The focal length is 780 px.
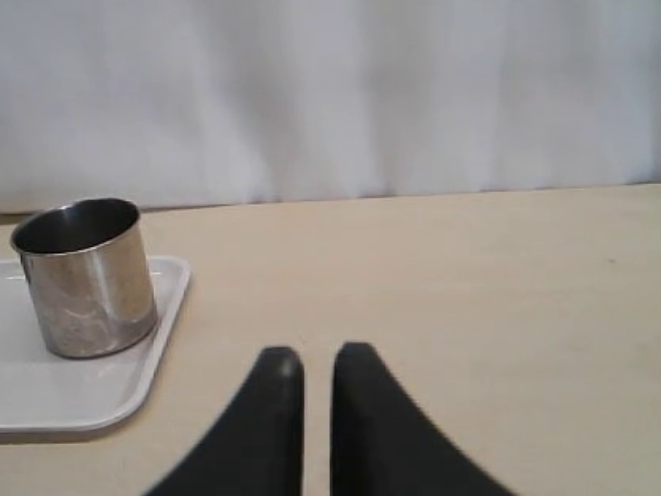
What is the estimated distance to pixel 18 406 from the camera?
0.468m

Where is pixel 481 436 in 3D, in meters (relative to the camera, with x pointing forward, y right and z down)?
(0.432, 0.081, 0.102)

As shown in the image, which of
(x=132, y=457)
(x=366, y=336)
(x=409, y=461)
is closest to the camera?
(x=409, y=461)

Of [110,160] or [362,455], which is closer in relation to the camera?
[362,455]

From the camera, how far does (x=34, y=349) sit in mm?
523

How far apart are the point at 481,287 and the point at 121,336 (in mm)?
257

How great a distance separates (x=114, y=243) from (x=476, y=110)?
35.5cm

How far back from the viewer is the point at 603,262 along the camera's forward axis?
60.5 centimetres

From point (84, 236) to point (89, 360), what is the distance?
0.292ft

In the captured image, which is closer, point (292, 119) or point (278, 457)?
point (278, 457)

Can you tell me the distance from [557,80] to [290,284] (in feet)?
0.984

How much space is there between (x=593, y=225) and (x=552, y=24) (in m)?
0.171

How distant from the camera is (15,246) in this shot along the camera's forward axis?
486 mm

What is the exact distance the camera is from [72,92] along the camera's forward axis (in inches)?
26.00

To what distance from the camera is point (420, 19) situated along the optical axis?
65.0cm

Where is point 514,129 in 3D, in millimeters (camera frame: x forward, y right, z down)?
(705, 164, -106)

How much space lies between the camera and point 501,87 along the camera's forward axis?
685mm

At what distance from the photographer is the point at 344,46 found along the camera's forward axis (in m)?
0.657

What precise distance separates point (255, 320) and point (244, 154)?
0.208 m

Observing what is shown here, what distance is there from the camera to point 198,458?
0.271 ft

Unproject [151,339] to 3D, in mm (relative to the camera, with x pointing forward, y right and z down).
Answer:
(528, -122, 63)

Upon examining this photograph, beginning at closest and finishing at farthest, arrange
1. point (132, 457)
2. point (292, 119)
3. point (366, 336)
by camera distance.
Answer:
point (132, 457) → point (366, 336) → point (292, 119)
